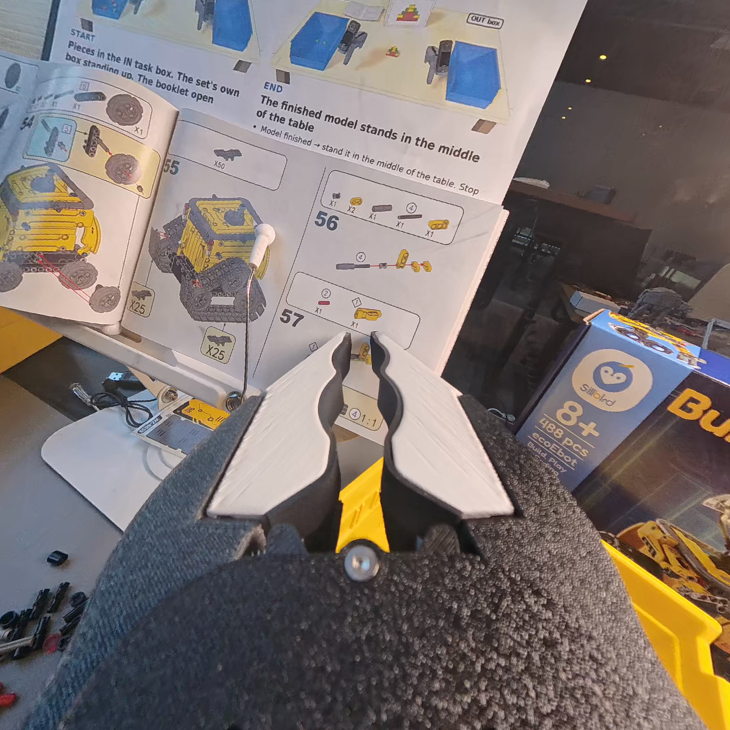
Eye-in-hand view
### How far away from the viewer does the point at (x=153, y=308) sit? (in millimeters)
177

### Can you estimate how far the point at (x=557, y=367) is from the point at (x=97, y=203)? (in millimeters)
317

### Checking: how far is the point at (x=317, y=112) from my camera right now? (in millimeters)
157

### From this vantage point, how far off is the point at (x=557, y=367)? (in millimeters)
244

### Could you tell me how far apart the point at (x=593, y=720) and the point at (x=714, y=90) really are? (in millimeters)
4107

